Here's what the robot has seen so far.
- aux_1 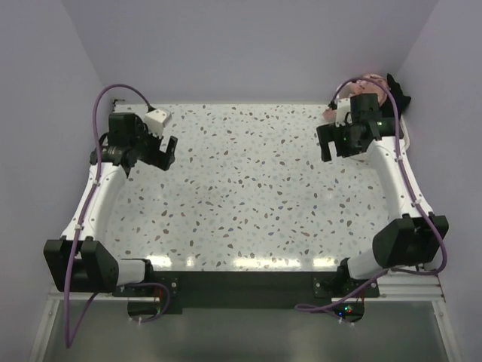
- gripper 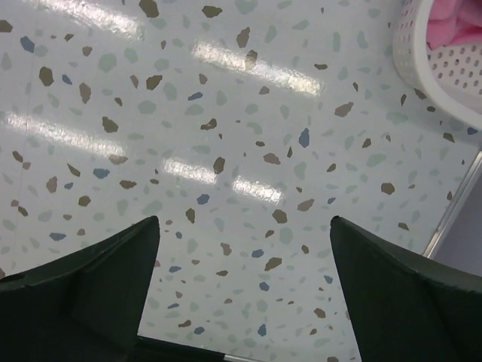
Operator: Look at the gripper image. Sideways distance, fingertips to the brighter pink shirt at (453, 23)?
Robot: 0.189 m to the right
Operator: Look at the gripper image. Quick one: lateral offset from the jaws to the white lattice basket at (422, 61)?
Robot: 0.141 m to the right
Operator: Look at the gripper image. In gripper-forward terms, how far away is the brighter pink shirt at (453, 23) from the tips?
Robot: about 0.202 m
